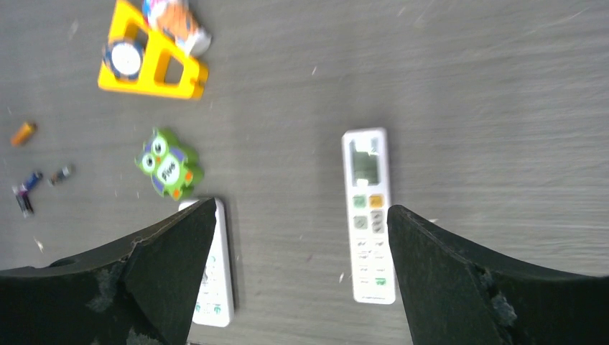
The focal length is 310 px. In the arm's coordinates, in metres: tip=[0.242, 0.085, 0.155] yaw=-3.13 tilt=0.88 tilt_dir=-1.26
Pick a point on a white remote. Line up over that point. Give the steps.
White remote: at (364, 141)
Where the gripper would land: (351, 185)
Error right in the image ≈ 0.010 m
Error up in the image ≈ 0.037 m
Image right, in the arm's axes = (cos(yaw), sin(yaw)) = (cos(-3.13), sin(-3.13)) = (-1.000, -0.012)
Image up, in the arm's axes = (-sin(yaw), cos(yaw)) = (0.012, -1.000)
Move = error right × image right + error up × image up = 0.010 × (-1.000, -0.012) + 0.037 × (0.012, -1.000) = (-0.010, -0.037) m
Goal = tip + move = (0.242, 0.085) + (-0.010, -0.037) = (0.232, 0.048) m
Distance to move = √((-0.010)² + (-0.037)²) = 0.038 m
Lined up already (within 0.02 m)? 0.038 ≥ 0.02, so no
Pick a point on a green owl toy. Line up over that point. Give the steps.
Green owl toy: at (166, 161)
Where the gripper would land: (351, 185)
Error right in the image ≈ -0.194 m
Error up in the image ≈ 0.019 m
Image right, in the arm's axes = (cos(yaw), sin(yaw)) = (cos(-3.13), sin(-3.13)) = (-1.000, -0.012)
Image up, in the arm's axes = (-sin(yaw), cos(yaw)) = (0.012, -1.000)
Move = error right × image right + error up × image up = -0.194 × (-1.000, -0.012) + 0.019 × (0.012, -1.000) = (0.194, -0.017) m
Goal = tip + move = (0.242, 0.085) + (0.194, -0.017) = (0.436, 0.068) m
Distance to move = √(0.194² + (-0.017)²) = 0.195 m
Lined up already (within 0.02 m)? 0.195 ≥ 0.02, so no
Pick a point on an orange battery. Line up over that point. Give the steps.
Orange battery: at (26, 131)
Where the gripper would land: (351, 185)
Error right in the image ≈ -0.426 m
Error up in the image ≈ 0.056 m
Image right, in the arm's axes = (cos(yaw), sin(yaw)) = (cos(-3.13), sin(-3.13)) = (-1.000, -0.012)
Image up, in the arm's axes = (-sin(yaw), cos(yaw)) = (0.012, -1.000)
Move = error right × image right + error up × image up = -0.426 × (-1.000, -0.012) + 0.056 × (0.012, -1.000) = (0.427, -0.051) m
Goal = tip + move = (0.242, 0.085) + (0.427, -0.051) = (0.669, 0.034) m
Distance to move = √(0.427² + (-0.051)²) = 0.430 m
Lined up already (within 0.02 m)? 0.430 ≥ 0.02, so no
